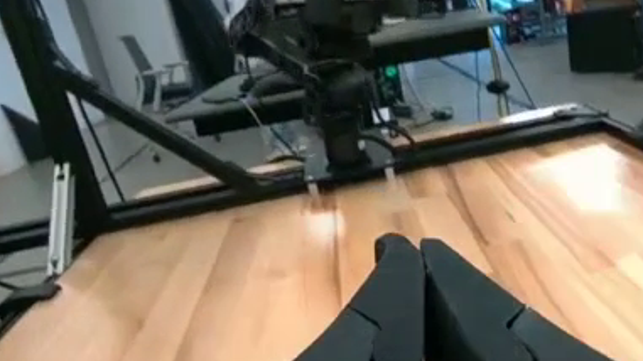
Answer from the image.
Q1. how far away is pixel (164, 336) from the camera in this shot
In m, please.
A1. 0.505 metres

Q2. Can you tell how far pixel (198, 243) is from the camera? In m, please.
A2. 0.692 metres

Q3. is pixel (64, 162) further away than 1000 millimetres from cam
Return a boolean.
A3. false

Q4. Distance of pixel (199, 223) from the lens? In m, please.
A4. 0.754 metres

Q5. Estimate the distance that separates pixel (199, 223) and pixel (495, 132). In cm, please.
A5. 46.0 centimetres

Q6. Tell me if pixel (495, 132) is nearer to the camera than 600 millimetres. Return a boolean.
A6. false

